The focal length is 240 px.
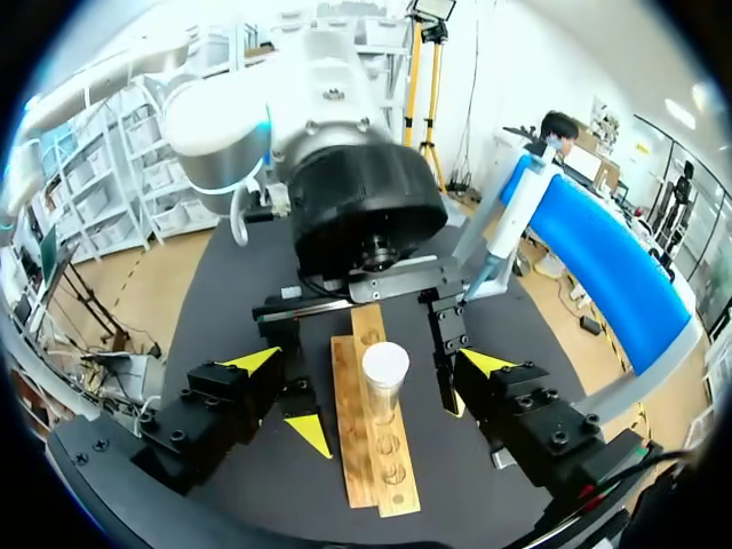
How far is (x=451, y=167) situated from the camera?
241.0 cm

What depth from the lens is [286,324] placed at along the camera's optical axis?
13.2cm

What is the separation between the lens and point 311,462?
0.214 meters

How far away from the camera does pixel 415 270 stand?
0.470 ft

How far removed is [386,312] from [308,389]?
27.4 cm

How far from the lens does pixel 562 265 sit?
1589mm

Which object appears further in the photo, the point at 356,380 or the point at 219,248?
the point at 219,248

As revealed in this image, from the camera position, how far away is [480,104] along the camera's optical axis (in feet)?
6.306

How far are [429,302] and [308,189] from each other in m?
0.111

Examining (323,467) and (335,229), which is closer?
(335,229)

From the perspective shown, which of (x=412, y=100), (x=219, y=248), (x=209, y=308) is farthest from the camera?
(x=412, y=100)

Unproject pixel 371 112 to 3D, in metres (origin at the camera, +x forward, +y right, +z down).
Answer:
(0.141, 0.000, -0.106)

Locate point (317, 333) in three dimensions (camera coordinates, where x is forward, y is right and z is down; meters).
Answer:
(0.357, -0.082, 0.102)

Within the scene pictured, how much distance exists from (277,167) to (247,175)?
9.2 cm

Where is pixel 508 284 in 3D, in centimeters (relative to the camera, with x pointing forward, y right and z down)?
(43.5, 28.1, 3.5)

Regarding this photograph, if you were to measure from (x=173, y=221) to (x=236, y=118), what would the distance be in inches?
85.65

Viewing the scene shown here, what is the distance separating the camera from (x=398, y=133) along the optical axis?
1.974 meters

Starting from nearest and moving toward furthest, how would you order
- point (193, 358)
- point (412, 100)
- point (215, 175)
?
point (215, 175) < point (193, 358) < point (412, 100)

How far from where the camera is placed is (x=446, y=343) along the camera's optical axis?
0.477 ft

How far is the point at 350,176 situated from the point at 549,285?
1.993 meters

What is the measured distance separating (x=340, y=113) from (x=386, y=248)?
0.100m

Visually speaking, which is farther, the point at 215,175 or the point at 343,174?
the point at 215,175

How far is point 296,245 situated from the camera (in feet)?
0.301
